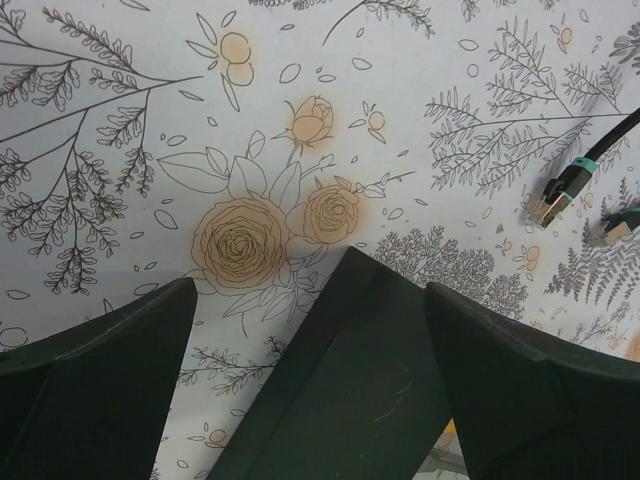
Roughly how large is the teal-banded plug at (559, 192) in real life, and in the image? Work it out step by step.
Physical size ≈ 4.2 cm
Edge pixels: (534, 223), (587, 158)
Size in the image = √((587 - 534)² + (223 - 158)²) = 84 px
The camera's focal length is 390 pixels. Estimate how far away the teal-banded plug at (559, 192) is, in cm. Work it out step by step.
Distance = focal length × physical size / size in the image = 390 × 4.2 / 84 = 19.5 cm
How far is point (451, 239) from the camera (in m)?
0.204
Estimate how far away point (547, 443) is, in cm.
7.2
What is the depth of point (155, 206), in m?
0.140
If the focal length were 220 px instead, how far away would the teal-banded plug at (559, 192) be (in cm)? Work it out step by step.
Distance = focal length × physical size / size in the image = 220 × 4.2 / 84 = 11.0 cm
